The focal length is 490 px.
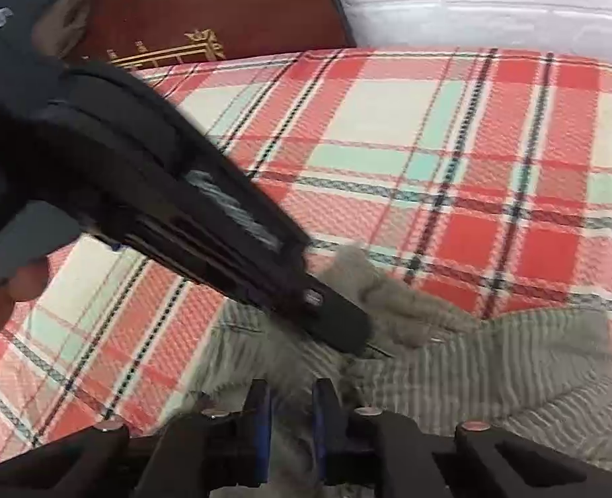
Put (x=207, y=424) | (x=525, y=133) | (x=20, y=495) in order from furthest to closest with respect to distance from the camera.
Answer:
1. (x=525, y=133)
2. (x=207, y=424)
3. (x=20, y=495)

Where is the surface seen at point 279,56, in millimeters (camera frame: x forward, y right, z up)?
(510, -27, 207)

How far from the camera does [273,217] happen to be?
0.451ft

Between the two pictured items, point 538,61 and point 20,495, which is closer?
point 20,495

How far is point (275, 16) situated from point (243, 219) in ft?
1.39

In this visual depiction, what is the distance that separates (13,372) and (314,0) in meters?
0.45

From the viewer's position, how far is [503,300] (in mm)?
251

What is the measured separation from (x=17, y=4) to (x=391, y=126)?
0.30m

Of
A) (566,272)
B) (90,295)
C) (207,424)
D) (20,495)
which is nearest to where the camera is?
(20,495)

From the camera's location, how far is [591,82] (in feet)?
1.01

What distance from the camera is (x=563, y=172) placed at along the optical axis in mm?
279

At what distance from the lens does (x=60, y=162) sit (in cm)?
11.9

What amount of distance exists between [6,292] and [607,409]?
226 mm

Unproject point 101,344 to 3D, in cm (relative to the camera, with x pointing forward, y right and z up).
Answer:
(35.6, -15.6, -7.2)

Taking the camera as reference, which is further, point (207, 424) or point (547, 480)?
point (207, 424)

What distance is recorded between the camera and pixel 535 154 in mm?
296

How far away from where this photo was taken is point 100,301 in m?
0.39

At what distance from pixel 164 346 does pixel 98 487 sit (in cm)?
27.3

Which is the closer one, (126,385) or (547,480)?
(547,480)

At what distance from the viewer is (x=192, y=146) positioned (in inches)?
4.77

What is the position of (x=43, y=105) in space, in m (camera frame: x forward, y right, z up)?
(0.106, -0.063, 0.036)

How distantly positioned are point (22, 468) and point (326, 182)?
31.0cm

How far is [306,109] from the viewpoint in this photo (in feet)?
1.40
